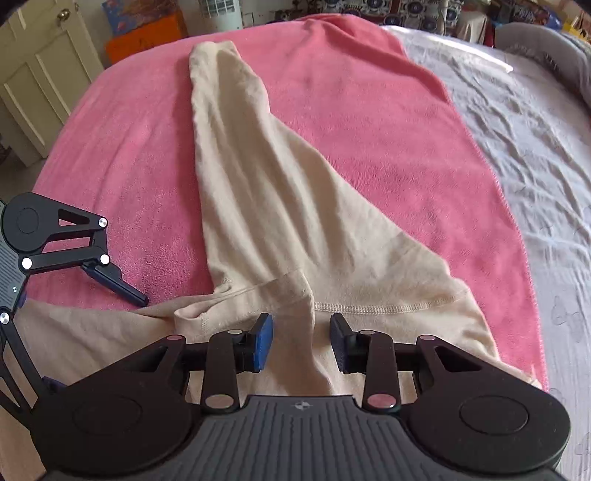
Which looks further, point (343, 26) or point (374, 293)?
point (343, 26)

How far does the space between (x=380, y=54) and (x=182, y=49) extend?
331 mm

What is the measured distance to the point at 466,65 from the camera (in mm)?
341

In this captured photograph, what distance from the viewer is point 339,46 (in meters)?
0.337

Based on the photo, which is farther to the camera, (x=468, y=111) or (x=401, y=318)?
(x=468, y=111)

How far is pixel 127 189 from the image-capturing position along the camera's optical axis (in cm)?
22.6

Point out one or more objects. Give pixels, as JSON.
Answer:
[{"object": "orange box", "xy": [144, 40]}, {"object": "grey-lilac sheet", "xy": [535, 147]}, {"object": "cream door", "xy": [40, 85]}, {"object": "white fan", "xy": [221, 14]}]

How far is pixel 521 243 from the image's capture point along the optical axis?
0.195 meters

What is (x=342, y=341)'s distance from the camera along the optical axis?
10.3 centimetres

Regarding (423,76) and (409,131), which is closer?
(409,131)

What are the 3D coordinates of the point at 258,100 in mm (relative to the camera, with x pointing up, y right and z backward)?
(152, -42, -240)

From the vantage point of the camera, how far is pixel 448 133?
25.4 cm

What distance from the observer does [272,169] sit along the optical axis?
0.209 metres

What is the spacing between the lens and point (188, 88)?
28.9 cm

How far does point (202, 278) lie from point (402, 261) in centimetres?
14.0

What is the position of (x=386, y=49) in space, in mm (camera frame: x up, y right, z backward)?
(329, 135, -337)

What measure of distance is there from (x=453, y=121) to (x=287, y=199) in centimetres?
22.9

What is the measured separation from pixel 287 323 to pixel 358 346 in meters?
0.069
